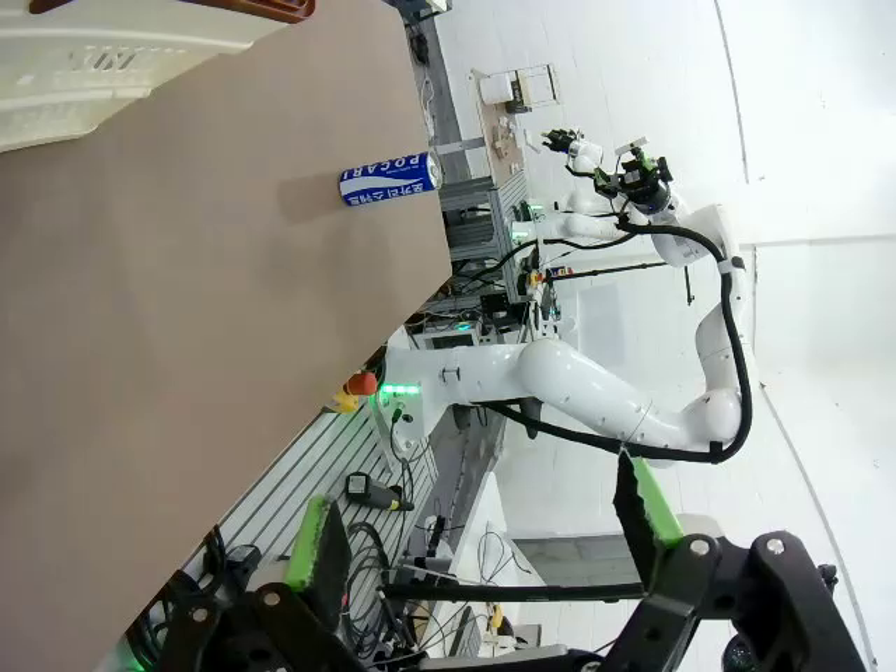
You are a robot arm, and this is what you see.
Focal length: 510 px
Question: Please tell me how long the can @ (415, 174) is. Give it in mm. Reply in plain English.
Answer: Tip to tip, the can @ (415, 174) measures about 137 millimeters.

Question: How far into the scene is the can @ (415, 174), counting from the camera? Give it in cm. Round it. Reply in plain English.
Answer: In camera coordinates, the can @ (415, 174) has a depth of 63 centimeters.

